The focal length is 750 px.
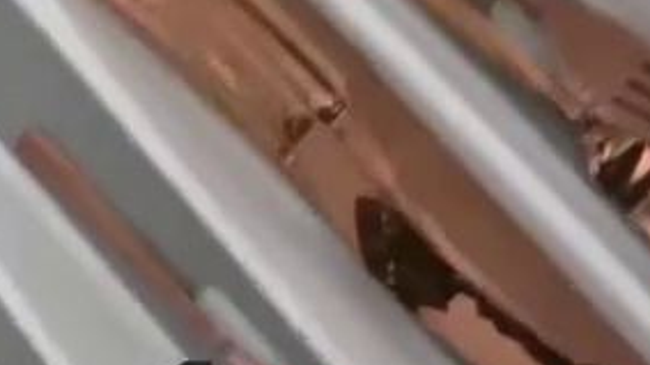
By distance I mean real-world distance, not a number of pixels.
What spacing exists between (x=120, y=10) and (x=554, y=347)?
153 millimetres

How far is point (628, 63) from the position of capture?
0.610 ft

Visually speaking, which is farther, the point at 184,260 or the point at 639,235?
the point at 184,260

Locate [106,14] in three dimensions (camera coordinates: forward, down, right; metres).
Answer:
(0.222, -0.048, -0.064)

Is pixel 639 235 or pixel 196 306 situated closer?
pixel 639 235

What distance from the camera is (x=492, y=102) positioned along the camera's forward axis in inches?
7.74

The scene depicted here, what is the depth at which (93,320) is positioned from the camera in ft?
0.702

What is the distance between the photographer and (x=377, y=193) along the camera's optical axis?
0.200 meters

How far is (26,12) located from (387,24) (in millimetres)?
120

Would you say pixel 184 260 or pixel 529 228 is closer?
pixel 529 228

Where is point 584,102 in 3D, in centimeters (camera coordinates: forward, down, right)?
(19.0, -2.0, 6.5)

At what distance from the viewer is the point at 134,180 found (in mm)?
224

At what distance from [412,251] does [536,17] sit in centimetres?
6.7

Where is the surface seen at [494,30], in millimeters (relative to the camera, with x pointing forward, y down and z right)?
(198, -39, 44)

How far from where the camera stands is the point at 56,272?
218mm

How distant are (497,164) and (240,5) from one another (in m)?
0.087

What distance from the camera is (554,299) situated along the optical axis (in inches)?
7.55

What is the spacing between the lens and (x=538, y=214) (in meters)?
0.163

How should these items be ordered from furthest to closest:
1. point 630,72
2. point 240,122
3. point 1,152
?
1. point 1,152
2. point 240,122
3. point 630,72

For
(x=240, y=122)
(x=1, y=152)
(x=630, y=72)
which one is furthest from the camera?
(x=1, y=152)

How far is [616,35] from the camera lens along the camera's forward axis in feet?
0.615

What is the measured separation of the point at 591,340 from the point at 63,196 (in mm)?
158

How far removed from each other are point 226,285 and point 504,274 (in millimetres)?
80
